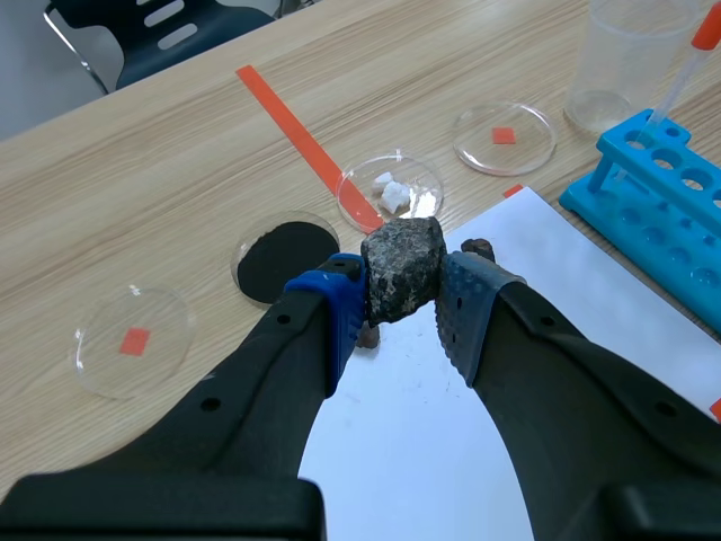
What depth does the camera see point (403, 267) at? The estimated depth of point (403, 267) from the camera is 0.140 m.
Give me the depth of point (483, 489). By my estimate, point (483, 489) is 0.250 m from the camera.
What's the depth of point (523, 123) in this frame? Point (523, 123) appears at a camera distance of 0.403 m.
Depth order question: does point (359, 239) come after point (330, 53) going away from the camera? no
Which is further into the scene, point (430, 422) or point (484, 63)? Of point (430, 422) and point (484, 63), the camera is farther from point (484, 63).
How much distance lies between point (359, 239) and point (403, 267), point to point? The straight-line distance between point (359, 239) and point (403, 267) is 0.213 m.
